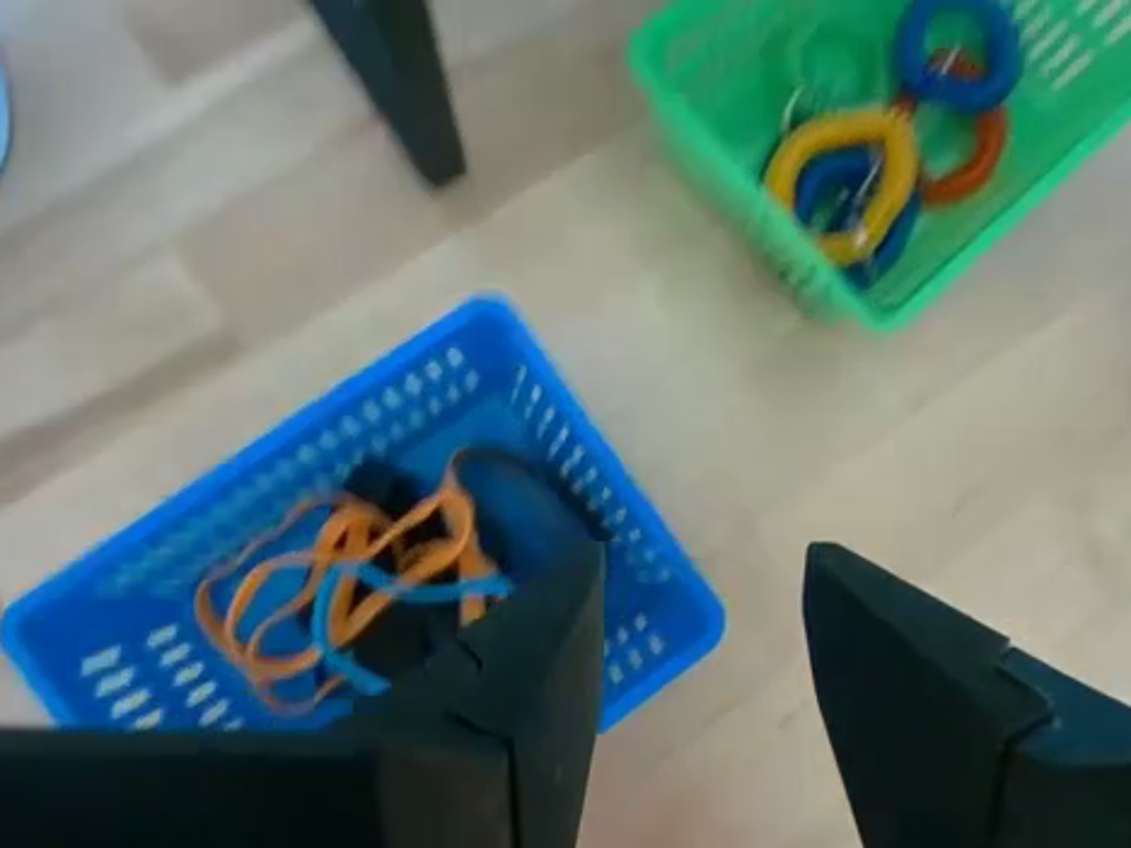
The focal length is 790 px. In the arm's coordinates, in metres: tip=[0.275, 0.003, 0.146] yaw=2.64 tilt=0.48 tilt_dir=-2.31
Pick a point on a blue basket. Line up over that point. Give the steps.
Blue basket: pixel (122, 665)
Going straight down, the gripper lands at: (606, 554)
Gap right in the image ≈ -0.137 m
Gap up in the image ≈ -0.031 m
Image right, in the arm's axes = (cos(yaw), sin(yaw)) = (cos(2.64), sin(2.64)) = (-0.877, 0.481)
Image up, in the arm's axes = (-sin(yaw), cos(yaw)) = (-0.481, -0.877)
Move = gap right × image right + gap up × image up = -0.137 × (-0.877, 0.481) + (-0.031) × (-0.481, -0.877) = (0.135, -0.039) m
Target = tip + move = (0.275, 0.003) + (0.135, -0.039) = (0.410, -0.036) m
Length of the move = √(0.135² + (-0.039)²) = 0.141 m
Lined up before the move (within 0.02 m)? 0.141 ≥ 0.02, so no
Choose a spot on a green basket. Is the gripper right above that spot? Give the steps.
Green basket: pixel (728, 56)
Going straight down, the gripper lands at: (606, 554)
Gap right in the image ≈ 0.038 m
Gap up in the image ≈ 0.166 m
Image right, in the arm's axes = (cos(yaw), sin(yaw)) = (cos(2.64), sin(2.64)) = (-0.877, 0.481)
Image up, in the arm's axes = (-sin(yaw), cos(yaw)) = (-0.481, -0.877)
Move = gap right × image right + gap up × image up = 0.038 × (-0.877, 0.481) + 0.166 × (-0.481, -0.877) = (-0.113, -0.127) m
Target = tip + move = (0.275, 0.003) + (-0.113, -0.127) = (0.162, -0.124) m
Length of the move = √((-0.113)² + (-0.127)²) = 0.170 m
Lined up (within 0.02 m)? 0.170 ≥ 0.02, so no
